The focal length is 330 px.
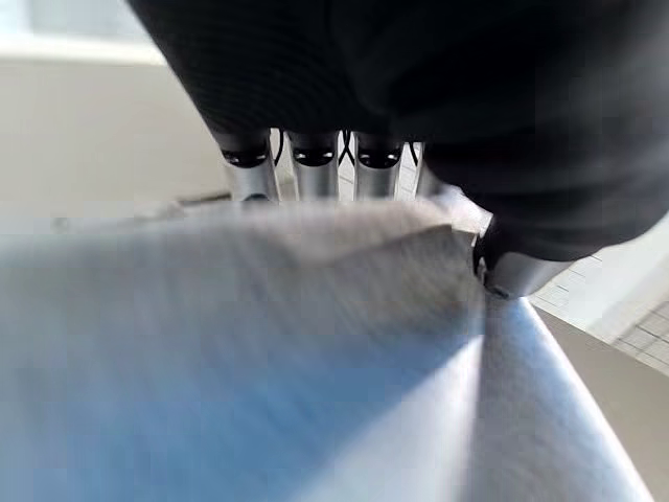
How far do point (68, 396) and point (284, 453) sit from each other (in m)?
0.05

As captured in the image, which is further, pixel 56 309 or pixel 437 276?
pixel 437 276

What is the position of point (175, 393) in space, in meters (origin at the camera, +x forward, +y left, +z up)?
(0.081, 0.041, -0.031)

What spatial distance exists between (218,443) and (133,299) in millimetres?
45

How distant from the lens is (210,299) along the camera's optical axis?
0.10 metres

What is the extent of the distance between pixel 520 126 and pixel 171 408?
9.7 cm

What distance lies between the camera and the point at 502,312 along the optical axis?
0.404ft

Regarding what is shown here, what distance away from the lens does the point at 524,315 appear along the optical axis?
12.7 cm

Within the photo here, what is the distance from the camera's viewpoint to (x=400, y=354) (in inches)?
3.97

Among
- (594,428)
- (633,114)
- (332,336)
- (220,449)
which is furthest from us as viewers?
(594,428)

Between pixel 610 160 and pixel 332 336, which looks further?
pixel 332 336

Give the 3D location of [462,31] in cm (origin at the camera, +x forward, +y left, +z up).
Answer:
(5.1, -1.9, 3.7)

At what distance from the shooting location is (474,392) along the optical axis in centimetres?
10.3

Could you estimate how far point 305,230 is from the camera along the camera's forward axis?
113mm

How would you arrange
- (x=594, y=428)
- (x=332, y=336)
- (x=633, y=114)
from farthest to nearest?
(x=594, y=428) → (x=332, y=336) → (x=633, y=114)

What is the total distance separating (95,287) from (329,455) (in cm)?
7.7

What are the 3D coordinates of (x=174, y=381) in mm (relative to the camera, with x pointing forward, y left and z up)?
(82, 42, -28)

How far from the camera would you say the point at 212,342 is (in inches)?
3.50

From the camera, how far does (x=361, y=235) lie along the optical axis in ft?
0.39

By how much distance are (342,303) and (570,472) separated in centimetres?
9.4

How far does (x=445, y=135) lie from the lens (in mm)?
67

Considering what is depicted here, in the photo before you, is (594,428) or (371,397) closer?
(371,397)

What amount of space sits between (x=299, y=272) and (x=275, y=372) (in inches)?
1.25
